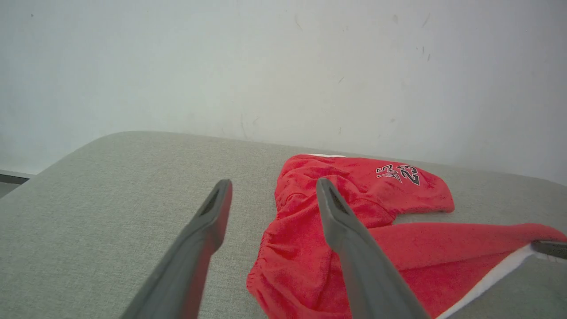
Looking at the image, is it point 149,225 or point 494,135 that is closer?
point 149,225

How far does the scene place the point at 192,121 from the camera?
59.7cm

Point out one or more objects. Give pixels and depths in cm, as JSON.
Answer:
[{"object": "shorts", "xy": [398, 248], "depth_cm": 21.3}]

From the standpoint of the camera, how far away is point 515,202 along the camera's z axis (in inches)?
13.42

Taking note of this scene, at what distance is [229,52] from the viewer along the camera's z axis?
0.50m

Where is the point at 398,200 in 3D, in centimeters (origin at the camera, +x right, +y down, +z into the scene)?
(15.2, 6.0, 28.0)

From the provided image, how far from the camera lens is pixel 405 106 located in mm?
534

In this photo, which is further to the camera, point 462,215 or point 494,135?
point 494,135

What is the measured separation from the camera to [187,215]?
25.3cm

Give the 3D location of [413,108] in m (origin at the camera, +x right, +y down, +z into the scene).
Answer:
(0.333, -0.116, 0.536)

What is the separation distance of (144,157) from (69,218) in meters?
0.14

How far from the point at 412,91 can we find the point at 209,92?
49.8 cm

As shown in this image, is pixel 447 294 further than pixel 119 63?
No

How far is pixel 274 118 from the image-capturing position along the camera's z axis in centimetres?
57.5

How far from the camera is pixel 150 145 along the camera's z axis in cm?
40.3

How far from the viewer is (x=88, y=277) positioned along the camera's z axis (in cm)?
18.6

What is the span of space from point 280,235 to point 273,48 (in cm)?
42.1

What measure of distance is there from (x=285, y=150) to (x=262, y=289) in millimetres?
277
